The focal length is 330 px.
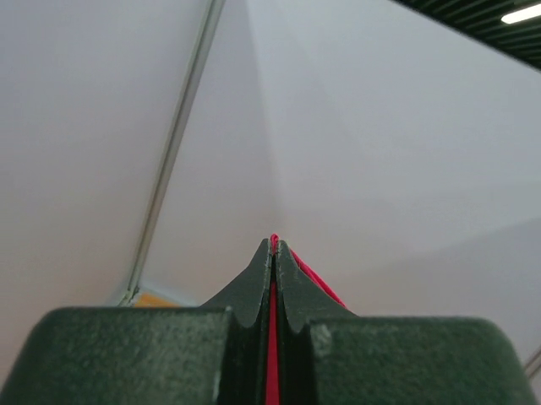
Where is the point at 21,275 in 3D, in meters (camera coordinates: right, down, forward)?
(-0.354, 0.098, 0.452)

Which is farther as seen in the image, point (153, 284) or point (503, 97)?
point (153, 284)

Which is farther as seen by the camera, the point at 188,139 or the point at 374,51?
the point at 188,139

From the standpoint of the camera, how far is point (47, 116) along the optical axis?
384 millimetres

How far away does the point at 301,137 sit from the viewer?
814 mm

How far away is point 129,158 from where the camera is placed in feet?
2.137

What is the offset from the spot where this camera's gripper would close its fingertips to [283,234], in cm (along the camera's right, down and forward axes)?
(2.1, 6.0, 75.7)

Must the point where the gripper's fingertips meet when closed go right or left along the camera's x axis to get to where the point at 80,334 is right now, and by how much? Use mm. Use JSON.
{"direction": "left", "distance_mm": 18}

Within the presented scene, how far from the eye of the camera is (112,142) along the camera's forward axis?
558 mm

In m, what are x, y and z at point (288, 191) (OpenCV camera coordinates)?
(0.032, -0.036, 0.864)

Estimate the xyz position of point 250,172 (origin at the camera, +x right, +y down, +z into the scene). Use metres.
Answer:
(-0.066, -0.084, 0.855)

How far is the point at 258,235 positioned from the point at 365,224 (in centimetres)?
29.2

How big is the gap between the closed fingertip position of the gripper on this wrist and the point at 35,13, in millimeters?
353

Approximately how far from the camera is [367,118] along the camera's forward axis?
0.789 metres

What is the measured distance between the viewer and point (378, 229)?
0.882 m

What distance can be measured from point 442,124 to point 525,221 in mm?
349

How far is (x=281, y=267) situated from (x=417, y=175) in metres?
0.803

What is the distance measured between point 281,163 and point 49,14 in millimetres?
572

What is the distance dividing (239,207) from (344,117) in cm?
35.5

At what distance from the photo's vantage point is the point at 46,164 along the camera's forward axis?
416 mm

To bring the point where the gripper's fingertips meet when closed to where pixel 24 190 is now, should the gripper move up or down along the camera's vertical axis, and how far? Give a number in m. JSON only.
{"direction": "up", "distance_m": 0.038}

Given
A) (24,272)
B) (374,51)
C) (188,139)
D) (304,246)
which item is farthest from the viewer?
(304,246)

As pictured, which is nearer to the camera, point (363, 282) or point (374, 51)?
point (374, 51)

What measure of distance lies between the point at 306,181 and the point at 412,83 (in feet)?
1.104

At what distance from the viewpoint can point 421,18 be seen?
2.319ft

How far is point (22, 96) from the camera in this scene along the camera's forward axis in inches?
13.33

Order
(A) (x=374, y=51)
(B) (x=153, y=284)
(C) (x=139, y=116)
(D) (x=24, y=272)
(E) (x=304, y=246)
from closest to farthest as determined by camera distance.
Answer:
1. (D) (x=24, y=272)
2. (C) (x=139, y=116)
3. (A) (x=374, y=51)
4. (E) (x=304, y=246)
5. (B) (x=153, y=284)
